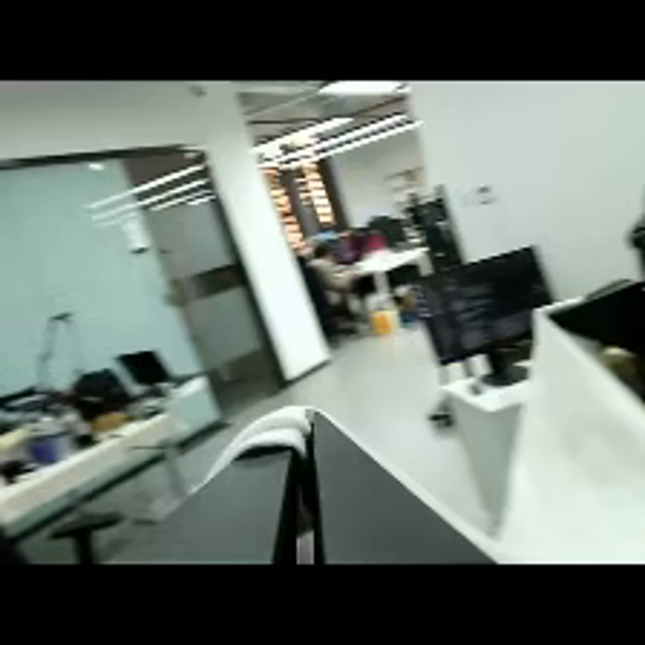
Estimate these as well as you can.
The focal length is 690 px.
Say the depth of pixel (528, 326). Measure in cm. 278.3
